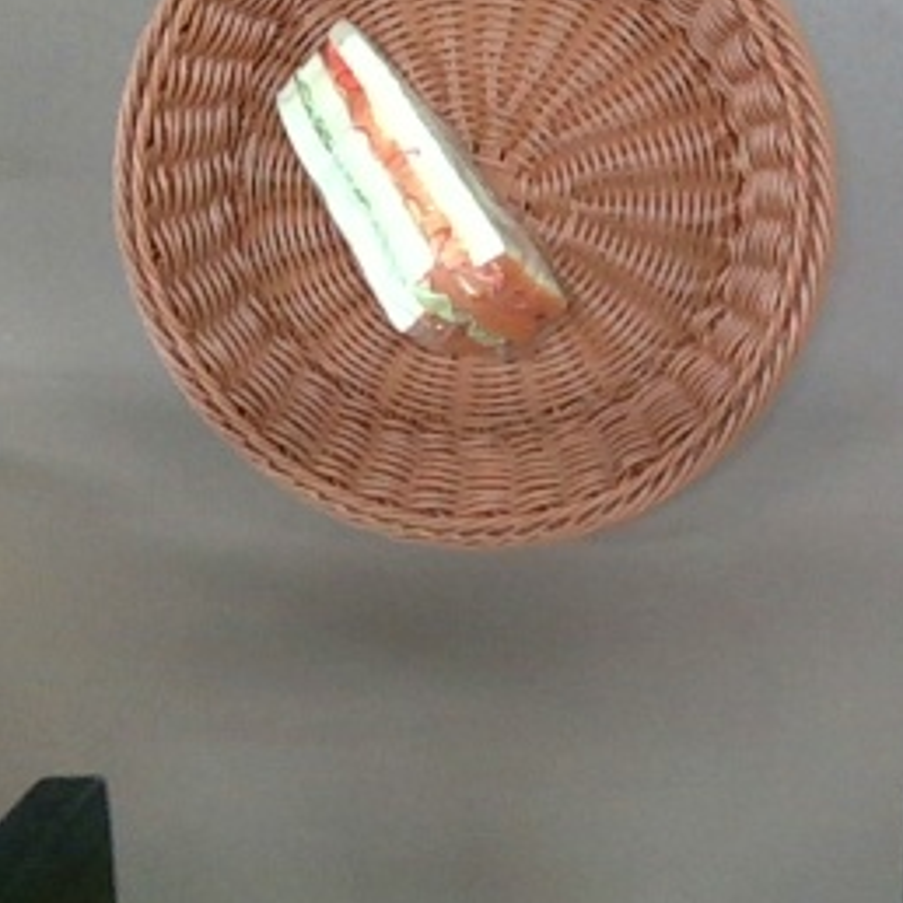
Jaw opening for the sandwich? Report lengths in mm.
55 mm.
